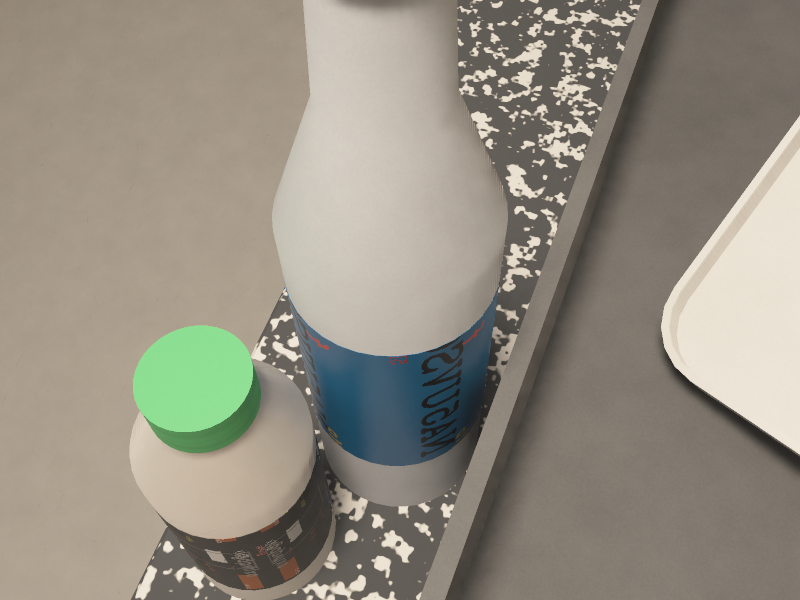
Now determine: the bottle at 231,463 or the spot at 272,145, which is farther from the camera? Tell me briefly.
It would be the spot at 272,145.
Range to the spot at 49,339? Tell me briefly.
The spot at 49,339 sits about 141.7 cm away.
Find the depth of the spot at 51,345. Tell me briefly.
Around 141.1 cm.
